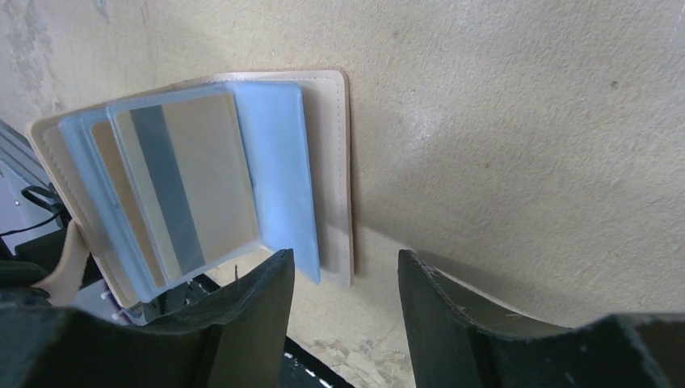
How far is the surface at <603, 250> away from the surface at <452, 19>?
roughly 0.089 m
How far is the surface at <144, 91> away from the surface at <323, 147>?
roughly 0.143 m
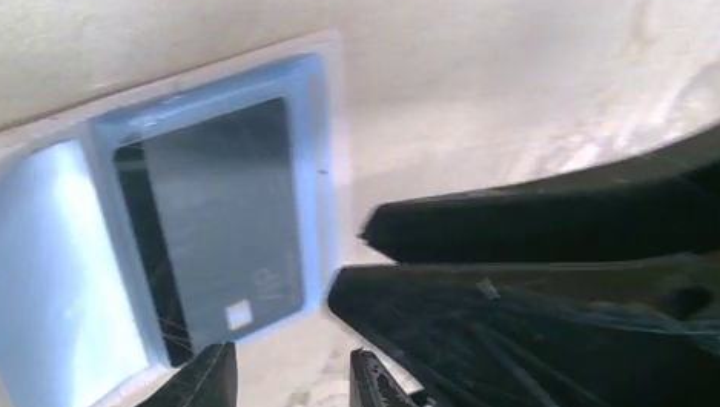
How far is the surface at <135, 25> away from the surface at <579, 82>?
roughly 0.214 m
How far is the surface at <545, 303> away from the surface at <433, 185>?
roughly 0.148 m
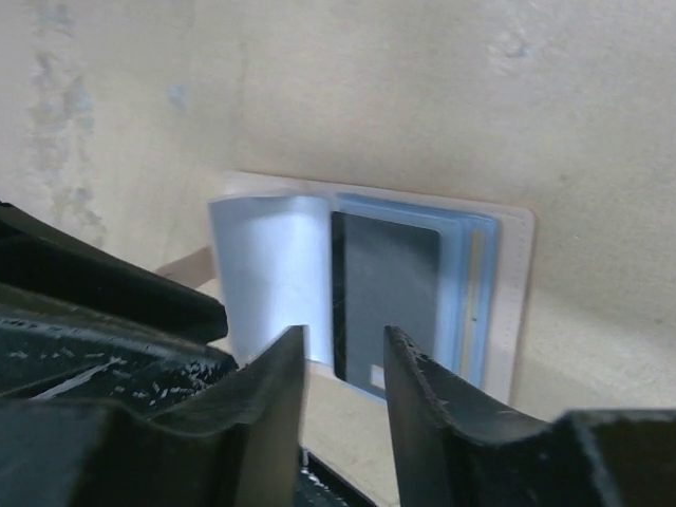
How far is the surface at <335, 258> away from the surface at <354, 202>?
roughly 0.027 m
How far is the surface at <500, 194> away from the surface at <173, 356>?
roughly 0.123 m
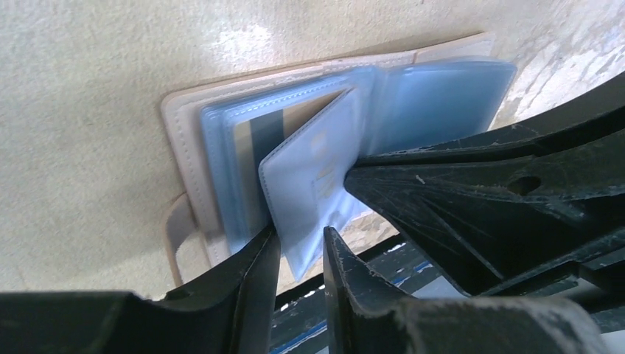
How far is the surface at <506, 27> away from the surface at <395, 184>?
roughly 0.109 m
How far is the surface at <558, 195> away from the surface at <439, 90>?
roughly 0.073 m
